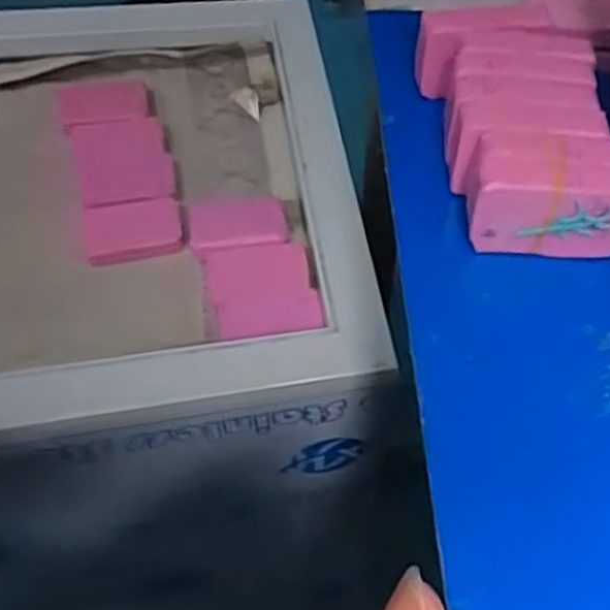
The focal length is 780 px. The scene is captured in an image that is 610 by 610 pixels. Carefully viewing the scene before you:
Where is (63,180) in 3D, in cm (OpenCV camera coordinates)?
(-18.7, -10.0, 64.7)

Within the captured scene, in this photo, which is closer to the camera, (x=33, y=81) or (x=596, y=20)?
(x=596, y=20)

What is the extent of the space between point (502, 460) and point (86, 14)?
22.59 inches

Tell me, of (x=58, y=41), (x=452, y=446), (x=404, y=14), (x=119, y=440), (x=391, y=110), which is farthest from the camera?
(x=58, y=41)

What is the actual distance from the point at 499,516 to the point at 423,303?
3.97 inches

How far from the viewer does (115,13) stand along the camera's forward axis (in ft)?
2.337

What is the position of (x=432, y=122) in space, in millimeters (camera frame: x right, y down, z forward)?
(69, -98, 409)

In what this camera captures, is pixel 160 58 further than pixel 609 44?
Yes

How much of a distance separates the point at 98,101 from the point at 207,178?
0.391 ft

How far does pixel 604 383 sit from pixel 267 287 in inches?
11.76

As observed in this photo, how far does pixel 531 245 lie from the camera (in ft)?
1.163

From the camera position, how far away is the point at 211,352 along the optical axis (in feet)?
1.651

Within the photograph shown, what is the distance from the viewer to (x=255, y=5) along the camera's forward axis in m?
0.714

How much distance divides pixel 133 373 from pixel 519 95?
0.281 m

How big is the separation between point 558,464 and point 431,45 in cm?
21.9

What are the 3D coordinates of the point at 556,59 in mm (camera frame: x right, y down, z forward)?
(124, -122, 368)

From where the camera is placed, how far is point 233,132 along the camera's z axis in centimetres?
68.5

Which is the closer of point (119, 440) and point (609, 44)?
point (609, 44)

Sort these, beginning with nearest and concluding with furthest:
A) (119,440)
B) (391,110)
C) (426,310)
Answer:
(426,310)
(391,110)
(119,440)

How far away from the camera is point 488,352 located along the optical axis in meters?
0.335

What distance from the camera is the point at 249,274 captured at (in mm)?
578

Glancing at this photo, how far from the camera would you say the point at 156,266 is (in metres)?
0.599

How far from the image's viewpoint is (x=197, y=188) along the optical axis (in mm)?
648
